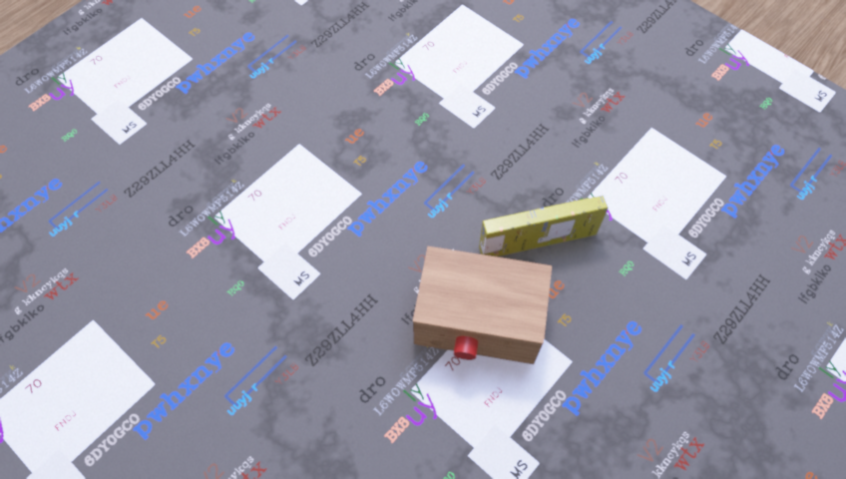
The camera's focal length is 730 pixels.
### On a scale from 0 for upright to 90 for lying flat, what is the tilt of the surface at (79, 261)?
90°

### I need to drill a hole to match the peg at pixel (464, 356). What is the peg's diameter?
1.9 centimeters

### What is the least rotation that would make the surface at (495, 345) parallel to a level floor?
90°

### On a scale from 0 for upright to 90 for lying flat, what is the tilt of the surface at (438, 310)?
90°

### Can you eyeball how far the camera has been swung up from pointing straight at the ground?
27°

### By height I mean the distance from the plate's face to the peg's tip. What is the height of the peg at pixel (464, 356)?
1.4 centimeters

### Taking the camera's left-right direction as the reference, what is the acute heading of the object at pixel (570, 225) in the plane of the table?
14°

